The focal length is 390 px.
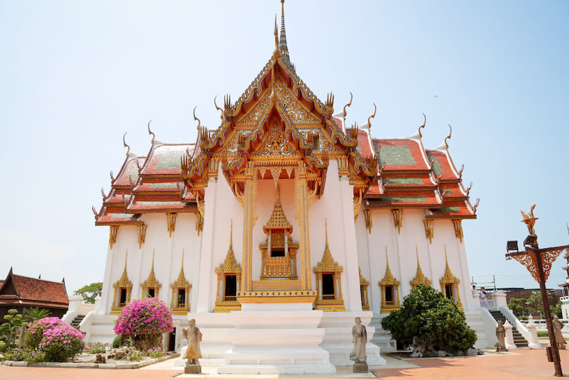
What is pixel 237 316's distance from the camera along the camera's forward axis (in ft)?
23.3

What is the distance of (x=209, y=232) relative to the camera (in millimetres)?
8963

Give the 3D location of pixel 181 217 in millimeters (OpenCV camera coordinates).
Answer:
(-3563, 947, 13477)

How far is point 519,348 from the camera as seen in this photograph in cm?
1174

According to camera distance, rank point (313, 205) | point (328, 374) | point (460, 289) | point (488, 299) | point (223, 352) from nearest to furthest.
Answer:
point (328, 374) → point (223, 352) → point (313, 205) → point (460, 289) → point (488, 299)

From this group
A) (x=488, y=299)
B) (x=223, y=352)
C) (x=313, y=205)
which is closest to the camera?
(x=223, y=352)

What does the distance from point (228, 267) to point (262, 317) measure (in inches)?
74.1

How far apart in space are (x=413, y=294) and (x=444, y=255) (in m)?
3.43

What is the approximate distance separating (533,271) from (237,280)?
18.4 feet

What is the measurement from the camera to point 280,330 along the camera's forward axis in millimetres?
6888

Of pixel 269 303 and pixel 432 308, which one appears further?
pixel 432 308

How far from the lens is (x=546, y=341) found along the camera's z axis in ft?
44.3

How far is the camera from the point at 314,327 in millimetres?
7010

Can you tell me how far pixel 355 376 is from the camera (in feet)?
20.2

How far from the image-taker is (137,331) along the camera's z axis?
9.25 m

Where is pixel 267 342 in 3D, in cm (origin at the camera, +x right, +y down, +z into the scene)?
(-30, 269, 688)

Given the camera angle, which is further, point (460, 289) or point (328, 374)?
point (460, 289)

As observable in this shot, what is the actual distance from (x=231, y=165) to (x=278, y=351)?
3577 mm

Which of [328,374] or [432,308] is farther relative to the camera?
[432,308]

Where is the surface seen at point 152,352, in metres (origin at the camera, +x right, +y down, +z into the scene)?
(-3.09, 3.80, 9.12)

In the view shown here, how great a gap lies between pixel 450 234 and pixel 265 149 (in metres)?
8.21

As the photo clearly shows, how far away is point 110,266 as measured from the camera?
1318 centimetres

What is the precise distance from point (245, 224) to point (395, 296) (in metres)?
6.85
